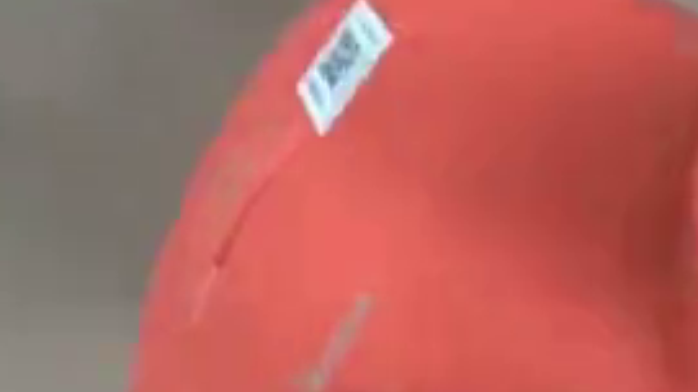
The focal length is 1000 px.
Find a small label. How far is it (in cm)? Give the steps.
Pixel: (361, 39)
Edge pixels: (310, 113), (377, 15)
Apparent size = sqrt((377 - 310)^2 + (113 - 15)^2) = 119 px
Real size: about 2.4 cm
Depth = focal length * real size / apparent size = 1000 * 2.4 / 119 = 20.2 cm
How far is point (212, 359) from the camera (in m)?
0.183
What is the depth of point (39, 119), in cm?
41.6
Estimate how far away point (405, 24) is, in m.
0.192
